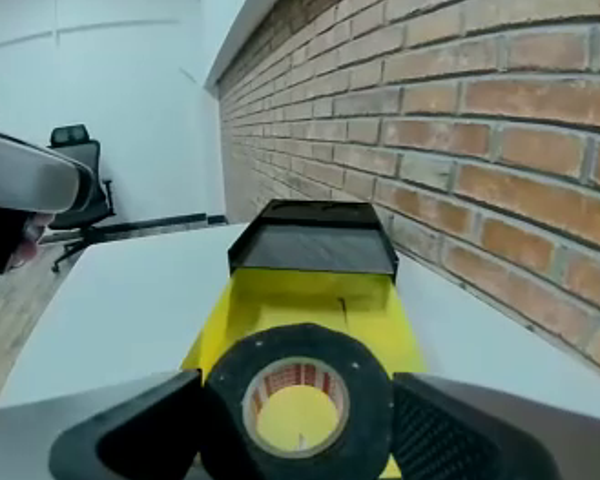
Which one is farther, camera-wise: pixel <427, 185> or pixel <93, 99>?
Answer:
Pixel <93, 99>.
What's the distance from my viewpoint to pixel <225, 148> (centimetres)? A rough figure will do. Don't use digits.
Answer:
Two hundred thirty-four centimetres.
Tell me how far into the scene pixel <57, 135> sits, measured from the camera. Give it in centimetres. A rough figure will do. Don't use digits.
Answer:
One hundred seventy-six centimetres.
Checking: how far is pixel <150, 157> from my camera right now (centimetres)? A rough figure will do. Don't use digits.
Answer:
Two hundred thirty-eight centimetres.
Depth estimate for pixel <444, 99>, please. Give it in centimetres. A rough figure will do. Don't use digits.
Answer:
Thirty-six centimetres.
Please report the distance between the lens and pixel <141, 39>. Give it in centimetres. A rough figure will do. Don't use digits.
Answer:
One hundred ninety-five centimetres.
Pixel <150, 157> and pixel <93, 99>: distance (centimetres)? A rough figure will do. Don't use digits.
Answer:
Seventy-six centimetres.
